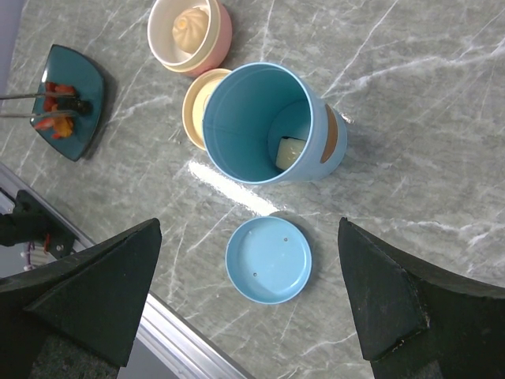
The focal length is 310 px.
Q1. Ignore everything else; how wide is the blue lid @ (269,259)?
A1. roughly 11.3 cm

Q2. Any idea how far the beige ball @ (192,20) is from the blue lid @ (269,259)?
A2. roughly 33.9 cm

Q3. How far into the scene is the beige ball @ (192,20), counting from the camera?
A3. roughly 41.5 cm

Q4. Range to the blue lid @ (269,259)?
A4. roughly 42.1 cm

